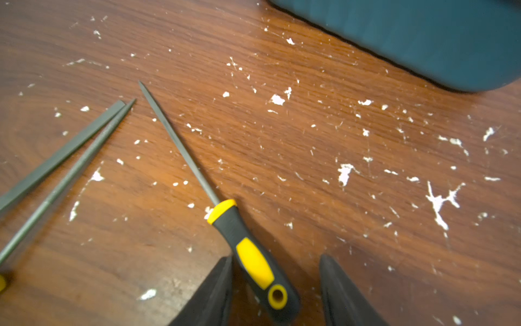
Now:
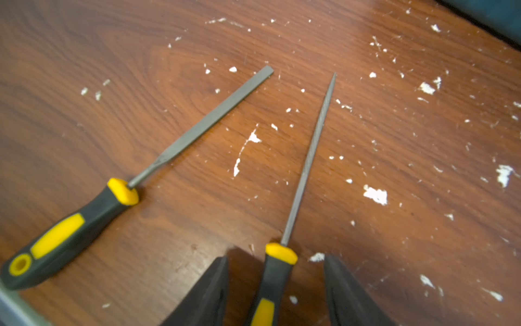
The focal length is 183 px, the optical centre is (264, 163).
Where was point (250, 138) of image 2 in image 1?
[92, 178]
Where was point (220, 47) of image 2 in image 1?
[75, 88]
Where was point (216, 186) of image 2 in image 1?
[48, 237]
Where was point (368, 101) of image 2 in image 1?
[219, 121]
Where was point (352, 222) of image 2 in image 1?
[190, 249]
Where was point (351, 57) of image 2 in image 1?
[208, 80]
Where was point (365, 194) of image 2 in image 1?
[204, 216]
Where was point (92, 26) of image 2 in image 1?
out of view
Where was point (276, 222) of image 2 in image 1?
[110, 264]
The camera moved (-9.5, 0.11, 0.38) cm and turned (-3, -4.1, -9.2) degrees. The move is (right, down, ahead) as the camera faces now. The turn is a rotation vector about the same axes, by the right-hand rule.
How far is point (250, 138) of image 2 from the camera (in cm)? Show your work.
In image 1: (92, 178)
Lens distortion: small
Corrected for the turn = (92, 178) rotated by (3, 4.1, 9.2) degrees = (116, 143)
Parallax in x = 116 − 250 = -134 px
Pixels from centre = 116 − 264 = -148 px
Depth = (focal length × move right − pixels from centre × move ahead) / parallax = (183 × (-9.5) − (-148) × 0.38) / (-134) = (-1738.5 − (-56.24)) / (-134) = -1682.26 / (-134) = 12.6 cm
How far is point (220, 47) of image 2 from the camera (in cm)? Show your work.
In image 1: (75, 88)
Lens distortion: small, but non-square pixels can throw off triangulation
Depth by eye ≈ 15.1 cm
